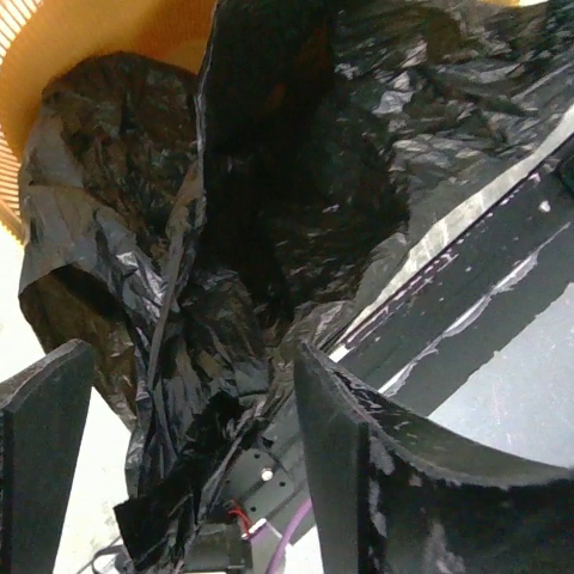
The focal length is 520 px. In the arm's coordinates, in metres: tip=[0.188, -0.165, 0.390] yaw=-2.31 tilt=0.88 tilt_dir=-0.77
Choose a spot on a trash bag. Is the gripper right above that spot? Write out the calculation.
Trash bag: at (226, 214)
Going straight down, the gripper lands at: (192, 337)
Gap right in the picture ~ 0.014 m
Gap up in the picture ~ 0.050 m
Picture right, in the arm's axes = (cos(yaw), sin(yaw)) = (cos(-2.31), sin(-2.31)) = (-0.674, -0.739)
Picture up, in the arm's axes = (-sin(yaw), cos(yaw)) = (0.739, -0.674)
Move = gap right * picture right + gap up * picture up = 0.014 * (-0.674, -0.739) + 0.050 * (0.739, -0.674) = (0.028, -0.044) m
Goal = tip + move = (0.188, -0.165) + (0.028, -0.044) = (0.216, -0.209) m
Length of the move = sqrt(0.028**2 + (-0.044)**2) = 0.052 m
Lined up (within 0.02 m)? 0.052 >= 0.02, so no
